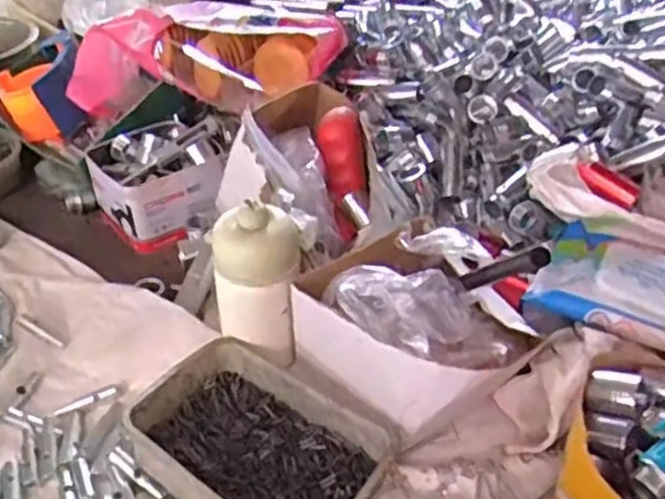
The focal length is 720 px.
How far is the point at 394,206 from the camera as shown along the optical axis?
2.215 feet

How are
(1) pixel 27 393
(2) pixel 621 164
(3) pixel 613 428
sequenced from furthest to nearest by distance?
(2) pixel 621 164
(1) pixel 27 393
(3) pixel 613 428

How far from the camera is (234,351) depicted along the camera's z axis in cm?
57.7

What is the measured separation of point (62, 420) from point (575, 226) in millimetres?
461

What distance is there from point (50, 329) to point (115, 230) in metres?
0.157

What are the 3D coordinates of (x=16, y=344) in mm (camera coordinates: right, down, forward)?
(-279, 84, 625)

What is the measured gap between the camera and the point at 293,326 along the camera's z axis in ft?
1.898

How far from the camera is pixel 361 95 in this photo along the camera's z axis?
79.0 centimetres

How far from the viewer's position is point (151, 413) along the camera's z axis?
20.42 inches

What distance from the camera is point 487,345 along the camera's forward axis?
1.773 feet

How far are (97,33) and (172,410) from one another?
18.08 inches

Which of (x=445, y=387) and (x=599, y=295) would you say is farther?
(x=599, y=295)

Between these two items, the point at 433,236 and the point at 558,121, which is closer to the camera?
the point at 433,236

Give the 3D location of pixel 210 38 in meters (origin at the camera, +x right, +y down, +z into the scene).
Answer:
(-0.131, -0.226, 0.765)

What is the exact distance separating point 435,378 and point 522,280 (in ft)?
0.520

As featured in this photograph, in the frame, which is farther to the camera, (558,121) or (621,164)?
(558,121)

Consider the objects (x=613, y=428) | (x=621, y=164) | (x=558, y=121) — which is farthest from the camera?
(x=558, y=121)

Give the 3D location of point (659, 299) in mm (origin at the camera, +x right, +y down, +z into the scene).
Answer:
(248, 38, 551)

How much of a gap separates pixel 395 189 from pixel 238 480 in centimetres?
32.0

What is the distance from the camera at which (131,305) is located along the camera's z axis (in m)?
0.628

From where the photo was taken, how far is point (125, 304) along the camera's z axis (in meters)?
0.630

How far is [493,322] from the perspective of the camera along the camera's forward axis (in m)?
0.554

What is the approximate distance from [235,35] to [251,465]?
1.541 feet
